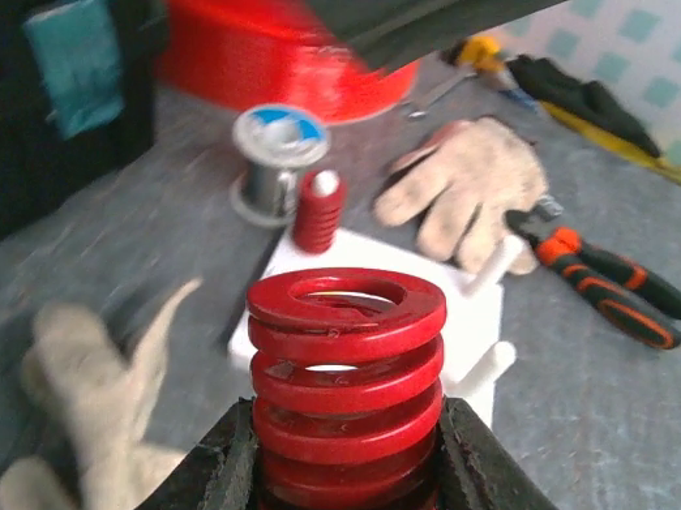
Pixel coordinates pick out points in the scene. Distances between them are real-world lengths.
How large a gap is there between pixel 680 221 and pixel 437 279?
311 mm

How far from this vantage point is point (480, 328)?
35.1 cm

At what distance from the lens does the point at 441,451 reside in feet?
0.253

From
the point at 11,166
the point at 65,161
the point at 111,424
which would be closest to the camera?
the point at 111,424

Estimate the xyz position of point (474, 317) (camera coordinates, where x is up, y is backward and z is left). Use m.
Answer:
(-0.043, -0.345, -0.092)

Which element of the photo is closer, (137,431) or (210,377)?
(137,431)

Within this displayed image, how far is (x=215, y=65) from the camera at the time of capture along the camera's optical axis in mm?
421

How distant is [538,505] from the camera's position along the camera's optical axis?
0.197ft

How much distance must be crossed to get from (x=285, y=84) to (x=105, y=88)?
0.506 ft

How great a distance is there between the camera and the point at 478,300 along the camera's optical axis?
1.163 feet

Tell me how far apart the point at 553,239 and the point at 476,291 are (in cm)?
11.8

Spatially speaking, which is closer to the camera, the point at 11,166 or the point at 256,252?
the point at 11,166

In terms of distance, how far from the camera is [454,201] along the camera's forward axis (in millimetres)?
405

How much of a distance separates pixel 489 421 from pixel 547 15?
1.720ft

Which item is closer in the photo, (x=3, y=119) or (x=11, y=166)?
(x=3, y=119)

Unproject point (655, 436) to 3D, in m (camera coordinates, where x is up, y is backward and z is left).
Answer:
(-0.122, -0.329, -0.212)

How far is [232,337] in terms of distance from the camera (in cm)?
30.4

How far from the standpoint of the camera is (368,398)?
0.072m

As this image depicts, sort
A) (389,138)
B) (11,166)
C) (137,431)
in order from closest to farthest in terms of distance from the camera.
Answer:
(137,431)
(11,166)
(389,138)

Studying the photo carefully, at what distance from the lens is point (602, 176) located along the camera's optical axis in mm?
524

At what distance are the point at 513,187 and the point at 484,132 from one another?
6.4 cm

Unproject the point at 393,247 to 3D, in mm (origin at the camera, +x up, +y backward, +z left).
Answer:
(6, -394, -41)

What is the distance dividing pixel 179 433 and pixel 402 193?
0.800 ft
